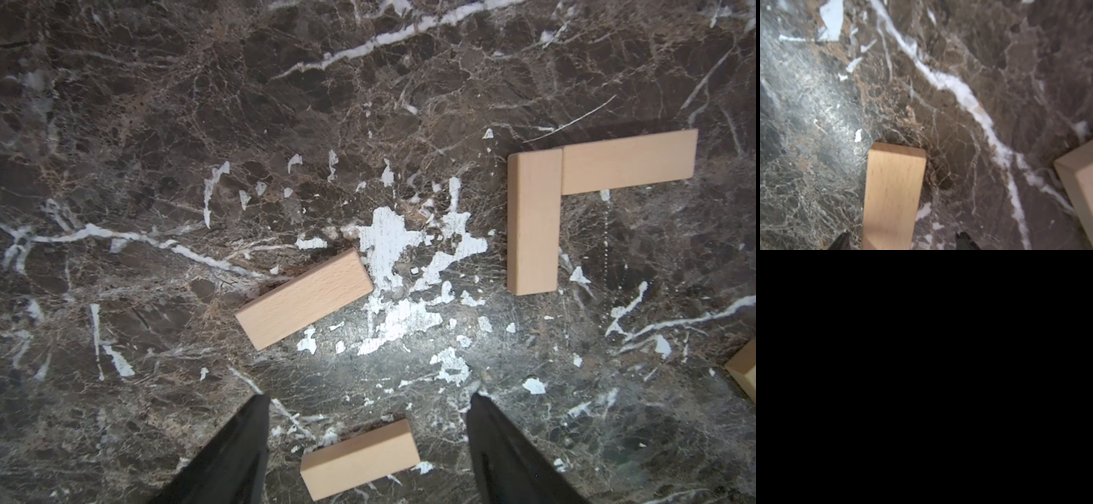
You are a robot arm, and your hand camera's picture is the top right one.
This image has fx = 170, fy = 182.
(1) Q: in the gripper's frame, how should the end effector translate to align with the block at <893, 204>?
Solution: Go 0.5 cm left and 2.1 cm up.
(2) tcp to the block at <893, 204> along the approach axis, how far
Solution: Approx. 0.6 cm.
